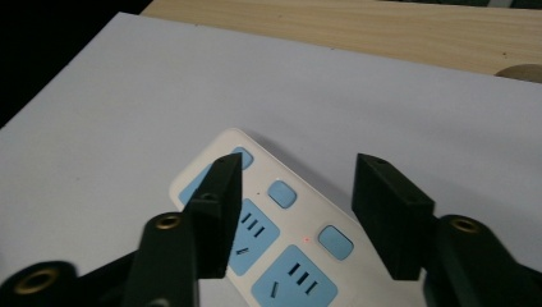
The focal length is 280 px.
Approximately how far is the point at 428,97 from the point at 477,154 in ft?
0.17

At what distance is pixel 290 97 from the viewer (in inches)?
9.59

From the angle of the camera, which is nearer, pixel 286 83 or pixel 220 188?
pixel 220 188

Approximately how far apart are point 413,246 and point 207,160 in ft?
0.51

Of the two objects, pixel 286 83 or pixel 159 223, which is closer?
pixel 159 223

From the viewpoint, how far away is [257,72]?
0.28 metres

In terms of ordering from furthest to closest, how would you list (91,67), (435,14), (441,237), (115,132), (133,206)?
(91,67), (115,132), (435,14), (133,206), (441,237)

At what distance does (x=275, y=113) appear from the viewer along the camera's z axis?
24.1 centimetres

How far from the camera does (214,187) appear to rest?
7.9 centimetres

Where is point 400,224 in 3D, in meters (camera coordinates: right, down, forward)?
(0.035, 0.019, 0.074)

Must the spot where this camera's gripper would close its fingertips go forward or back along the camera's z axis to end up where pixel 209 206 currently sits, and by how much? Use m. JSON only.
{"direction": "back", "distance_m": 0.042}

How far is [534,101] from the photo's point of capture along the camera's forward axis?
0.17 m

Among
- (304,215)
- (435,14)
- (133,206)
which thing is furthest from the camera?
(435,14)

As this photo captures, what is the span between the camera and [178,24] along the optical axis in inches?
14.88

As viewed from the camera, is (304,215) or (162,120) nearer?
(304,215)

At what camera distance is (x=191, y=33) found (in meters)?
0.35

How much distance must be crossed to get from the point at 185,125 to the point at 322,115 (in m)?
0.13

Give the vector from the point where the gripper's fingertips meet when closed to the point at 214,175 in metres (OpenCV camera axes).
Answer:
(-0.026, 0.000, -0.026)

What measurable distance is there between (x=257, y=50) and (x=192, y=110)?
9.3 centimetres

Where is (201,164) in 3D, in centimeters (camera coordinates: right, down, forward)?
(-5.0, 0.8, 20.2)

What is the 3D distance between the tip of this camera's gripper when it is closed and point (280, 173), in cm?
6.4

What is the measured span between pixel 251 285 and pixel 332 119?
0.13 m

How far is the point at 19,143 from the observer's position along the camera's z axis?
0.37 metres

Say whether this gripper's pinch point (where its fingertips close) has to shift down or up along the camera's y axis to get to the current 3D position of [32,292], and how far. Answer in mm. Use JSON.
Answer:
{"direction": "down", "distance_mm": 19}

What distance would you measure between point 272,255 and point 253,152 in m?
0.07

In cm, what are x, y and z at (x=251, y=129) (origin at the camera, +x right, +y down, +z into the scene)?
(-1.7, -2.0, 24.1)

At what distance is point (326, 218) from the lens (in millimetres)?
153
